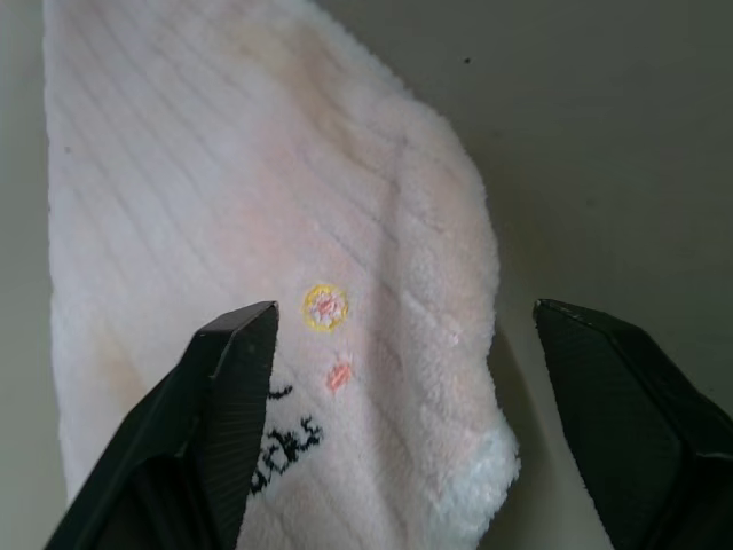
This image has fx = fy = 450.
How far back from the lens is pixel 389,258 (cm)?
Its depth is about 12.3cm.
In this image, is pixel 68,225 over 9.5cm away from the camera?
yes
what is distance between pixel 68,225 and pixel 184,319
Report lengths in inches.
2.8in or so.
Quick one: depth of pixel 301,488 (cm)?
10.9cm from the camera.
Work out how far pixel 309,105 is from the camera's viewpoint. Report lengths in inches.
It's about 6.4in away.
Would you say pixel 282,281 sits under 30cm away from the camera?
yes
